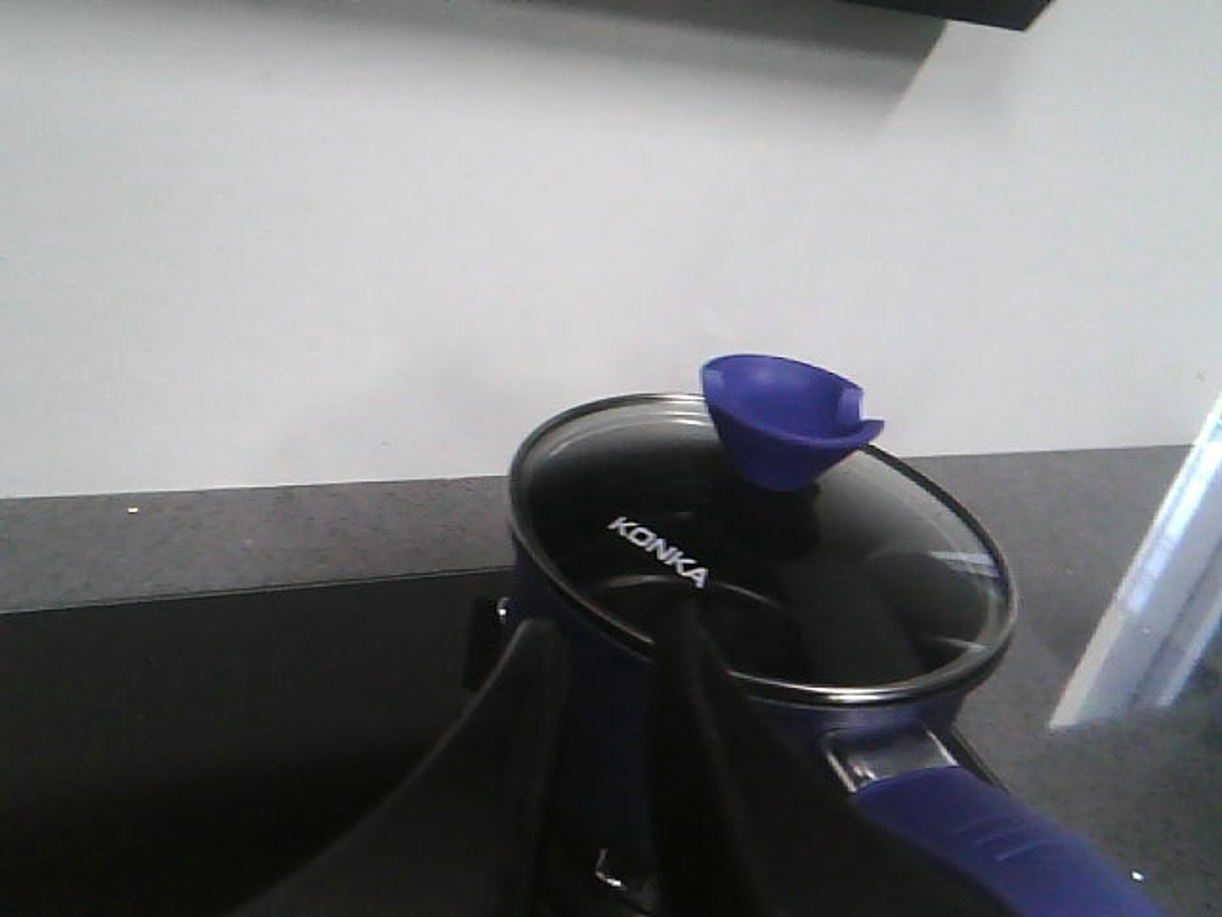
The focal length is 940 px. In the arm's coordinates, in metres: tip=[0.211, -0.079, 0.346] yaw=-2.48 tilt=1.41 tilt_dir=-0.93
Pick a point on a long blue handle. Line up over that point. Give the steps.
Long blue handle: pixel (993, 841)
Where the gripper would land: below the image
Gap right in the image ≈ 0.101 m
Gap up in the image ≈ 0.053 m
Image right, in the arm's axes = (cos(yaw), sin(yaw)) = (cos(-2.48), sin(-2.48)) = (-0.789, -0.614)
Image up, in the arm's axes = (-sin(yaw), cos(yaw)) = (0.614, -0.789)
Move = gap right × image right + gap up × image up = 0.101 × (-0.789, -0.614) + 0.053 × (0.614, -0.789) = (-0.047, -0.104) m
New position = tip + move = (0.211, -0.079) + (-0.047, -0.104) = (0.164, -0.183) m
Length of the move = √((-0.047)² + (-0.104)²) = 0.114 m
Already lined up (within 0.02 m)? 0.114 ≥ 0.02, so no
